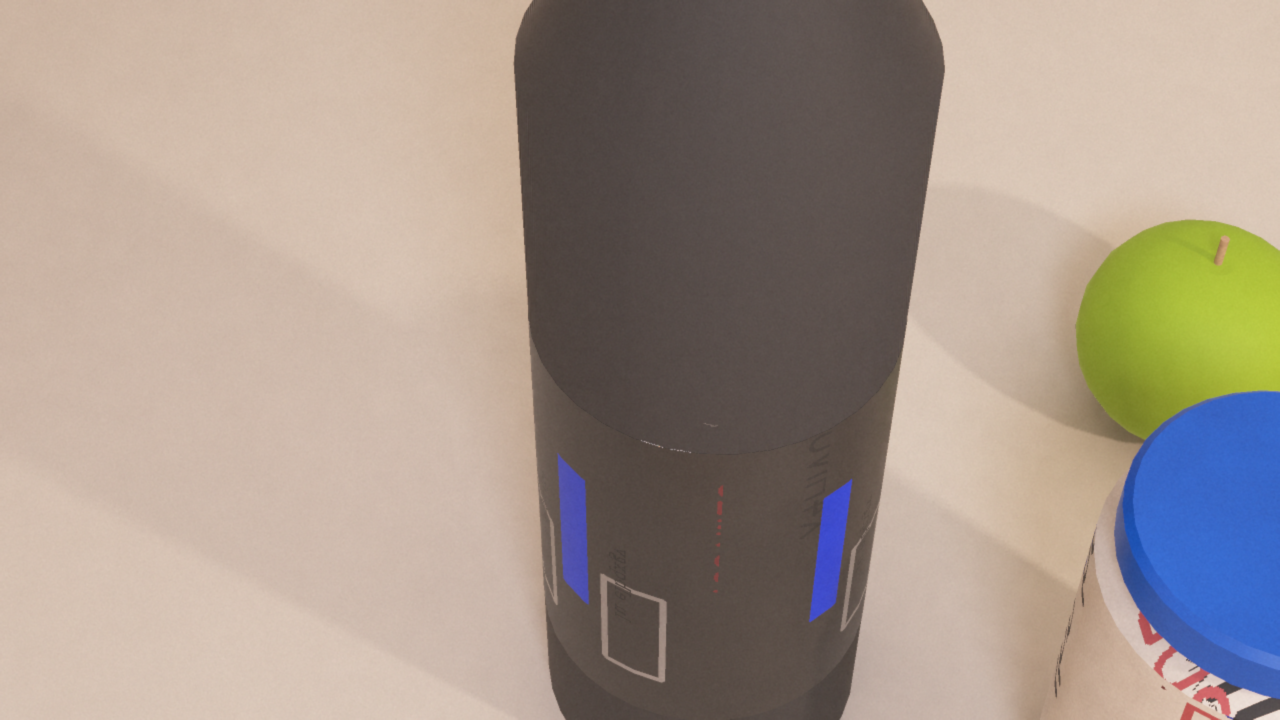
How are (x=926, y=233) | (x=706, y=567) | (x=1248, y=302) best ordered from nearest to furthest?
(x=706, y=567)
(x=1248, y=302)
(x=926, y=233)

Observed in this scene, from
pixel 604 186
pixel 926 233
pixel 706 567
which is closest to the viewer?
pixel 604 186

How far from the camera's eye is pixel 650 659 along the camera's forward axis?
53.4cm

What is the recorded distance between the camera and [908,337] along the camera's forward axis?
2.260 ft

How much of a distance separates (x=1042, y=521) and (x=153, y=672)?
267 millimetres

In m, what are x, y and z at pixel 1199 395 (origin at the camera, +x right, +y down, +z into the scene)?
(0.163, 0.010, 0.616)

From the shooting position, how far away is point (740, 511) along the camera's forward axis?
481mm

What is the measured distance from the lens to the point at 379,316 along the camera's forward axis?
69.4 cm

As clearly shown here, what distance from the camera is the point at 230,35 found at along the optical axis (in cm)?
78.1

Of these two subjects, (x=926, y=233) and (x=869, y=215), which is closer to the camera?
(x=869, y=215)

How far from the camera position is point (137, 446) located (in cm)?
66.0

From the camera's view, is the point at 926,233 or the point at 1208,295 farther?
the point at 926,233

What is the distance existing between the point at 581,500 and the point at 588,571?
2.8 cm

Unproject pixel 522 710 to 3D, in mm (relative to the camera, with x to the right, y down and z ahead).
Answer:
(-33, 99, 600)

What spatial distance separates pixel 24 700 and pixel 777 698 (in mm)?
217

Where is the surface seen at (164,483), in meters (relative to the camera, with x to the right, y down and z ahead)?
(-0.146, 0.038, 0.650)

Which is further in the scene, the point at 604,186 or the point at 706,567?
the point at 706,567

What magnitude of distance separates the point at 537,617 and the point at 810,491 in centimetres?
15.9

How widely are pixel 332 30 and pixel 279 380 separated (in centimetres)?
16.7

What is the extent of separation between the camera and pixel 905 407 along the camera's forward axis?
67.0 cm

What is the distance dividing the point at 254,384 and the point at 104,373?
49 mm

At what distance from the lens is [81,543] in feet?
2.087

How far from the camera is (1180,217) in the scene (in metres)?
0.723
